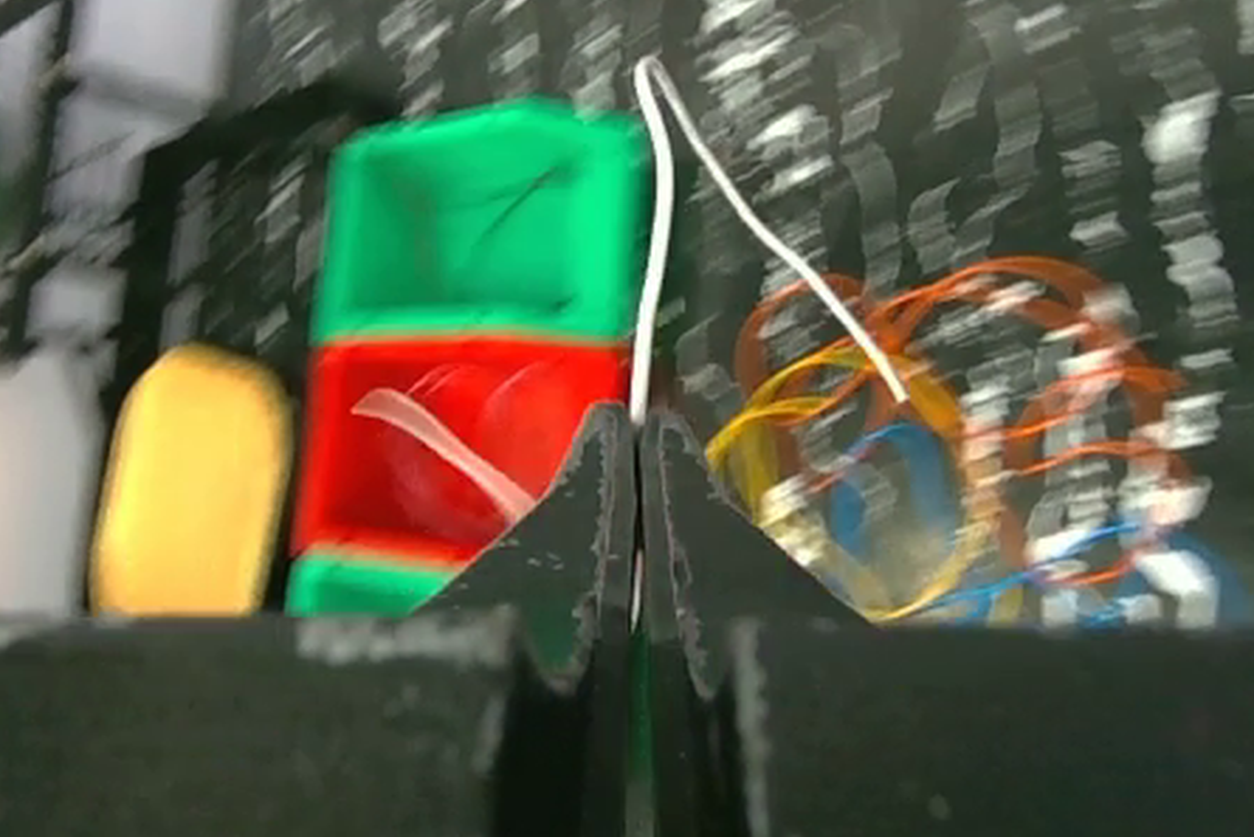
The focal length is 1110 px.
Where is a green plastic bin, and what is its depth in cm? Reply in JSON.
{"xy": [500, 215], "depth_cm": 68.3}
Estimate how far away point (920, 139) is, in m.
0.536
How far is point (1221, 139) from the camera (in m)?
0.457
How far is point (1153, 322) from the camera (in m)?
0.460
